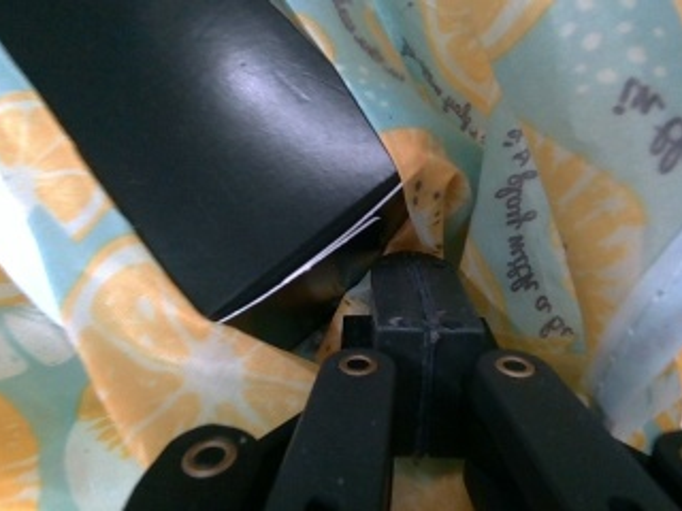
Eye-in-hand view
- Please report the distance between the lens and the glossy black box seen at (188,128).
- Estimated at 113 millimeters.
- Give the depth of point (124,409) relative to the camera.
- It's roughly 86 millimeters from the lens.
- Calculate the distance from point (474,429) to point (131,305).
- Roughly 62 millimeters in a straight line.
